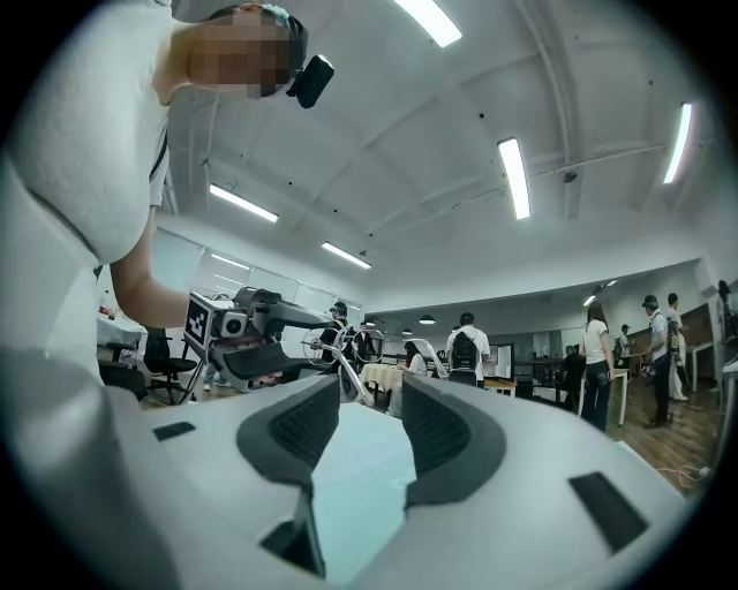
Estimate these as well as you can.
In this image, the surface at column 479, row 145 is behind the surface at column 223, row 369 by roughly 1.58 m.
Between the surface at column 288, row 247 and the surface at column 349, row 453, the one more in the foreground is the surface at column 349, row 453.
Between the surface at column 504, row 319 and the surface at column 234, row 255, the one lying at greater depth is the surface at column 504, row 319.
